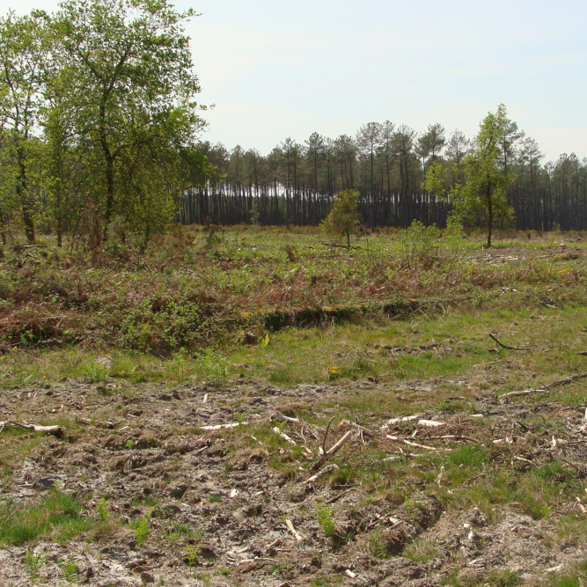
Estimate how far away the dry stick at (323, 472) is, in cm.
572.1
